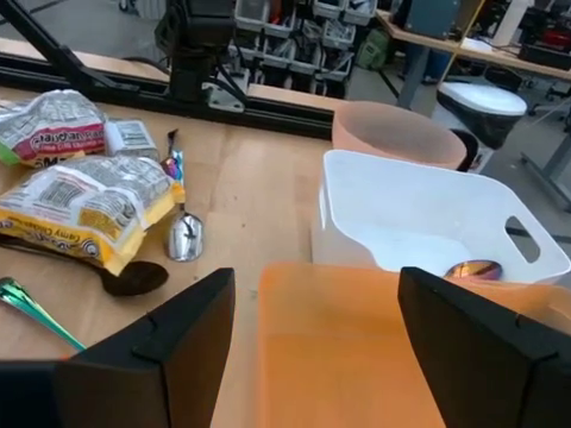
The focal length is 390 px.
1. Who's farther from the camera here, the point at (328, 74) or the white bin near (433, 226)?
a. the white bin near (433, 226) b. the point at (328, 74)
b
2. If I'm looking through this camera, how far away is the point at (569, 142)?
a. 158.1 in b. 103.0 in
b
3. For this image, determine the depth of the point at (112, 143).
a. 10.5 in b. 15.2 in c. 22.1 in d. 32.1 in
b
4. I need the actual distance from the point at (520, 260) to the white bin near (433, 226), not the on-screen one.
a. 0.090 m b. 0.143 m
a
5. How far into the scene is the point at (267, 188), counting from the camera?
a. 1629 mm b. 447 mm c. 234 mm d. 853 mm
b
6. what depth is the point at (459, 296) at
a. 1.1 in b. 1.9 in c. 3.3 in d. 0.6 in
c
